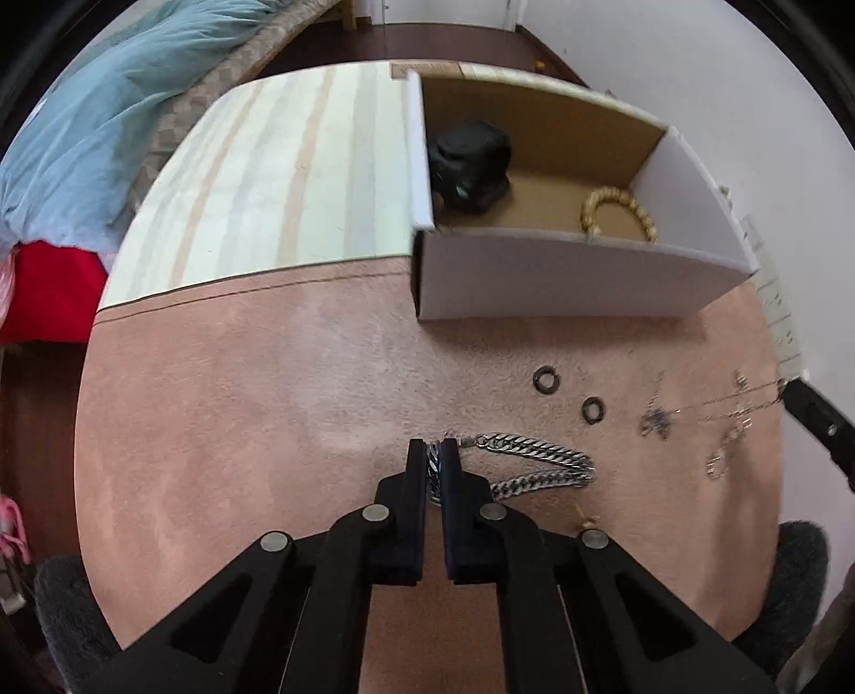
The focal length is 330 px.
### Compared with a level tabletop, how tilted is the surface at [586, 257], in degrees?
around 88 deg

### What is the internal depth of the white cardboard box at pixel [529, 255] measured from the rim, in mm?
around 69 millimeters

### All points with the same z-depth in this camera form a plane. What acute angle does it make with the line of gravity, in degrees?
around 71 deg

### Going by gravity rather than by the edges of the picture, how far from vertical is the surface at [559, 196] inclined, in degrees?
around 89 deg

